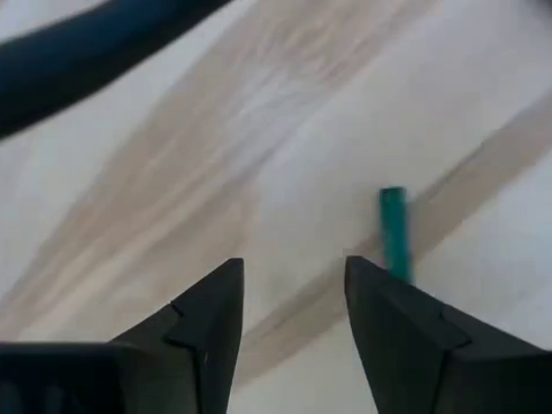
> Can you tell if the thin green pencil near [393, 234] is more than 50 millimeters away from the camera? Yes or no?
Yes.
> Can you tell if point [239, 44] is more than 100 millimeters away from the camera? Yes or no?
Yes.
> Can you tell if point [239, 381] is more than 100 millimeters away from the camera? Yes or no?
Yes.
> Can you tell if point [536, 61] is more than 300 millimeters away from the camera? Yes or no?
No.
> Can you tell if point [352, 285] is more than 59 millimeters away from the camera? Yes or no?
Yes.
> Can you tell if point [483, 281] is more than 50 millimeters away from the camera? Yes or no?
Yes.
